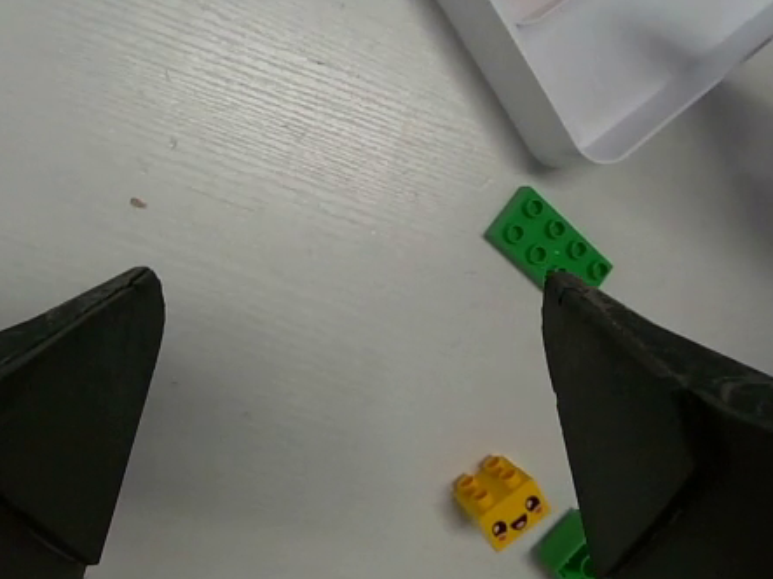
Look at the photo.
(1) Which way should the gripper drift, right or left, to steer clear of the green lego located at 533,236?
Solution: left
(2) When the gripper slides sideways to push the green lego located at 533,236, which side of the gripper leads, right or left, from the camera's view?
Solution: right
